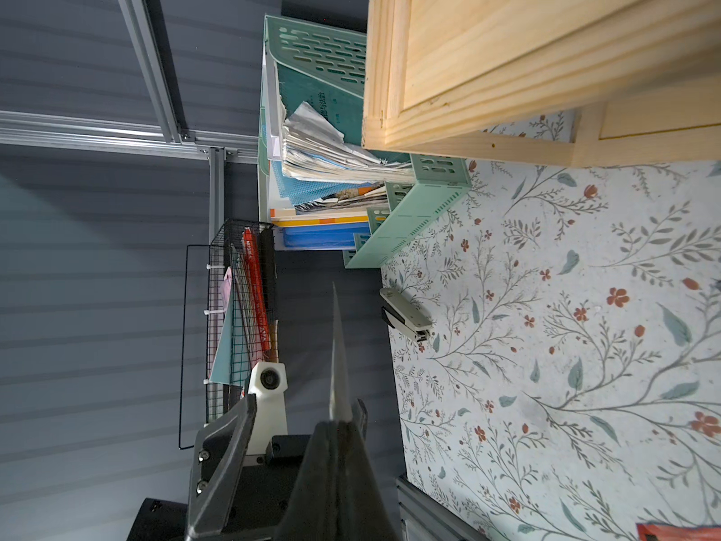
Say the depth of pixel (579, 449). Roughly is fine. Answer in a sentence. The distance from the camera to pixel (579, 449) is 318 millimetres.
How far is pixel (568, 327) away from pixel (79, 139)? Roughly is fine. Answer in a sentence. Pixel (568, 327) and pixel (79, 139) are 888 millimetres apart.
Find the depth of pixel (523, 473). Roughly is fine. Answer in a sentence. Judging by eye, pixel (523, 473) is 378 millimetres from the camera.
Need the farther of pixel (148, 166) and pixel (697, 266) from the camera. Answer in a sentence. Checking pixel (148, 166) against pixel (697, 266), the farther from the camera turns out to be pixel (148, 166).
